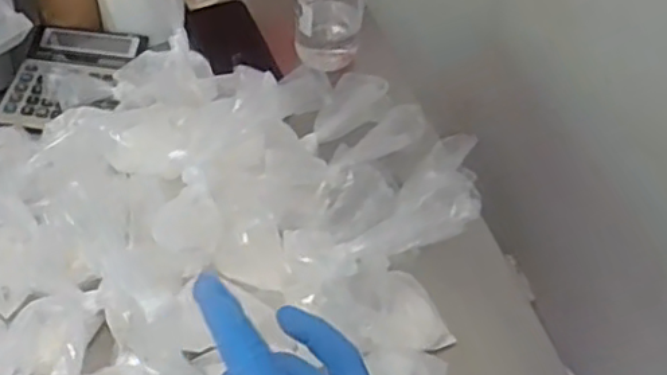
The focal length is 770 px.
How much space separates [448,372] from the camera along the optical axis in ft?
2.27

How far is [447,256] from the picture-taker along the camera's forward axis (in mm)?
728

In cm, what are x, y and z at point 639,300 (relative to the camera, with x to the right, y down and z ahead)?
(34.8, 13.1, 103.6)

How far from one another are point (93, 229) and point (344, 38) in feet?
1.32

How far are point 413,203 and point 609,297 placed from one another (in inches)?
20.06

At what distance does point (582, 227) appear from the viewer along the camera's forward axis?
3.583 ft

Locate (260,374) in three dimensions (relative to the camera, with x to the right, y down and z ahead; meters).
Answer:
(-0.033, 0.080, 0.338)

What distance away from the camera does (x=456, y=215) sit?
2.098ft

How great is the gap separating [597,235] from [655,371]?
0.547ft

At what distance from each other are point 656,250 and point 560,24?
0.967 ft

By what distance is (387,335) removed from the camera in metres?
0.70

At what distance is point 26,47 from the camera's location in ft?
2.93

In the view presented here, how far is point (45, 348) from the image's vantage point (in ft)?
2.10

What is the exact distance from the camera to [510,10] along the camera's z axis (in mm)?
1115

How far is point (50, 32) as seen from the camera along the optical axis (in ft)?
3.03

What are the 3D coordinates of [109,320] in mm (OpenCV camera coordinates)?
(-197, 118, 661)
